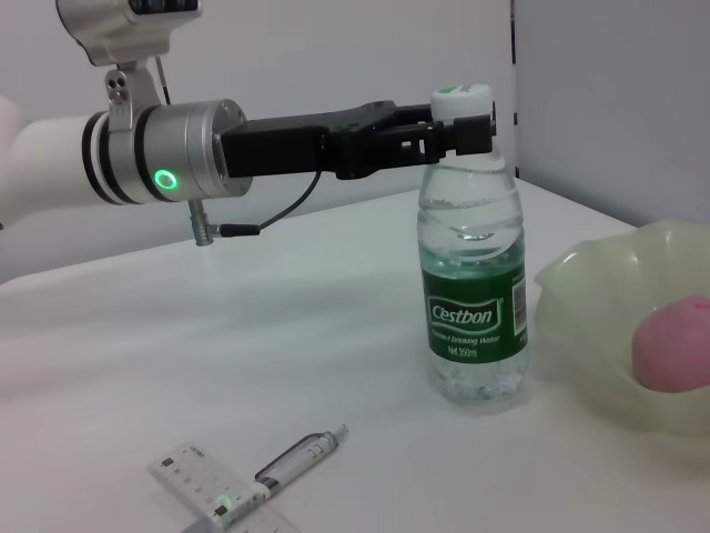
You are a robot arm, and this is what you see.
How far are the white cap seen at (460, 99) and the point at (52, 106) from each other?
0.502 meters
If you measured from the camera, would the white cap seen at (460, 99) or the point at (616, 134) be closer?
the white cap seen at (460, 99)
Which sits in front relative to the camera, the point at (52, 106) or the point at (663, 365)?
the point at (663, 365)
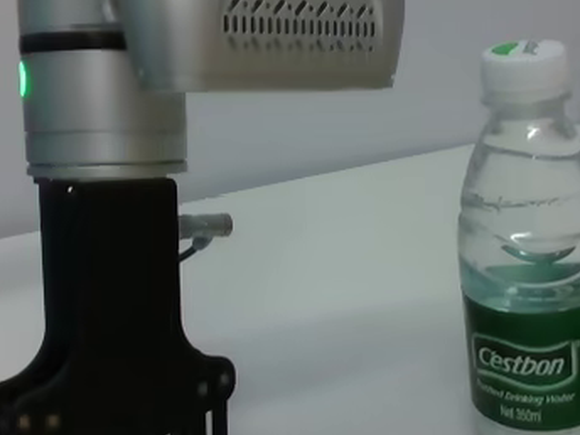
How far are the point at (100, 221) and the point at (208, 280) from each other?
0.332 meters
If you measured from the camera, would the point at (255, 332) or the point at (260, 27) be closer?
the point at (260, 27)
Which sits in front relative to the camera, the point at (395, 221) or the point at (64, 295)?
the point at (64, 295)
